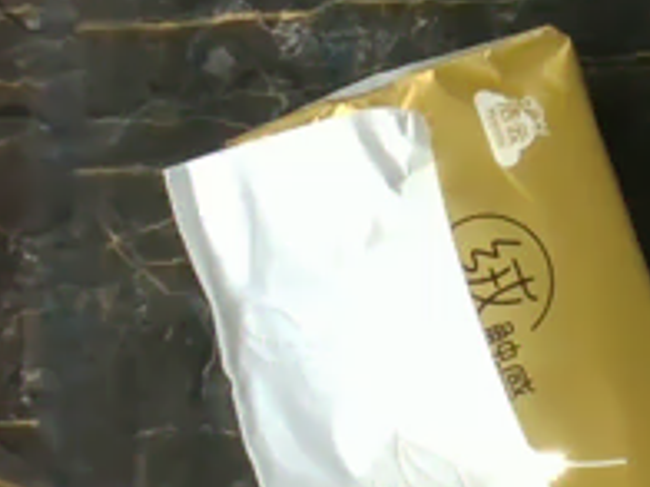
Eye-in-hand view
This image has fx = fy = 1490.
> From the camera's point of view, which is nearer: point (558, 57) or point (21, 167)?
point (558, 57)
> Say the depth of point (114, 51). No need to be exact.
423 mm
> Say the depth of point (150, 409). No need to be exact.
431 mm
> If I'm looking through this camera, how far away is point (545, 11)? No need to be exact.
412 mm
